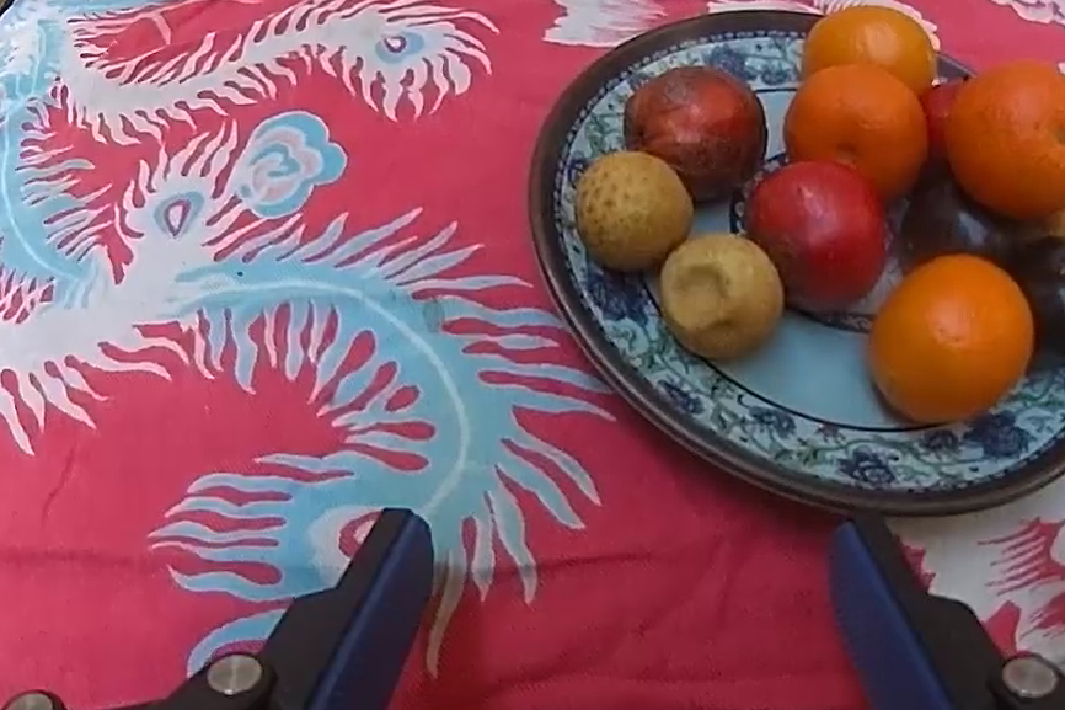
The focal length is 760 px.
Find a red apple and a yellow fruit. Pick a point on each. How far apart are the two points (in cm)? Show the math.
Red apple: at (812, 213), depth: about 14.2 cm
Yellow fruit: at (633, 207), depth: about 14.3 cm
Difference across the image: about 3.5 cm
Depth difference = 14.3 - 14.2 = 0.1 cm
Distance = sqrt(difference across the image^2 + depth difference^2) = sqrt(3.5^2 + 0.1^2) = 3.5 cm
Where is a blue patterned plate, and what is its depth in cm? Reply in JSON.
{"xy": [791, 418], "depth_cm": 14.4}
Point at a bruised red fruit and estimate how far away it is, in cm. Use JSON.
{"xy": [695, 118], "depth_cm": 15.4}
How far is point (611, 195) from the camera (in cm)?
14.4
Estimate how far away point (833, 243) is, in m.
0.141
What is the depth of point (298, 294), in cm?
15.6
